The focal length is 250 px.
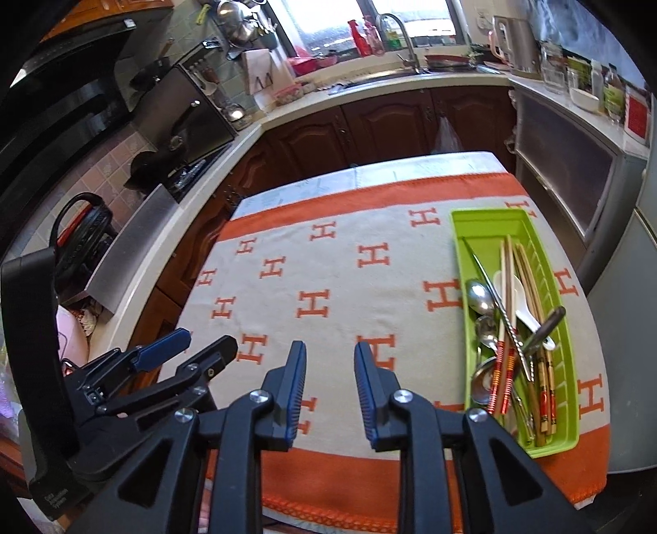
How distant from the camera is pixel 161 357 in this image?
161 millimetres

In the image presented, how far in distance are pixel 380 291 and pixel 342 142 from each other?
0.871m

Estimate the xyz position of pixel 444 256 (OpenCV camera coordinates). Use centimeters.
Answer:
(15.8, -3.6, 31.7)

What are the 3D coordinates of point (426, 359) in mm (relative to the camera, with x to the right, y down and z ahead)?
(105, 82, 249)

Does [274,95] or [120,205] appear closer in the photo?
[120,205]

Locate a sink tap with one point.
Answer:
[411, 54]

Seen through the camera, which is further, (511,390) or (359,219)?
(359,219)

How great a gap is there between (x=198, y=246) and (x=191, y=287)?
0.372 ft

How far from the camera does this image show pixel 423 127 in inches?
32.65

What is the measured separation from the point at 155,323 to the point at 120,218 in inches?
26.80

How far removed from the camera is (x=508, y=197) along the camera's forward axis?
336 mm

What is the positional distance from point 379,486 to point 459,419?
188 mm

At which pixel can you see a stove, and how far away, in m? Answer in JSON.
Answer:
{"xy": [180, 173], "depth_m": 0.779}

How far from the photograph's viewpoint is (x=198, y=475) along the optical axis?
54mm

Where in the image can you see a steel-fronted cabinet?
(566,173)

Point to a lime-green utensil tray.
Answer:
(459, 246)

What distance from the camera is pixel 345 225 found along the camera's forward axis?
0.425 m

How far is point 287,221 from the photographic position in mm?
499

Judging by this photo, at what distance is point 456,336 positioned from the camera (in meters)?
0.251

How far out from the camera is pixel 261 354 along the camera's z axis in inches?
12.88

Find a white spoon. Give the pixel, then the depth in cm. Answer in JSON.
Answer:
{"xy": [522, 306], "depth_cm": 22.2}

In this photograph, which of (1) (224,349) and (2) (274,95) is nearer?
(1) (224,349)
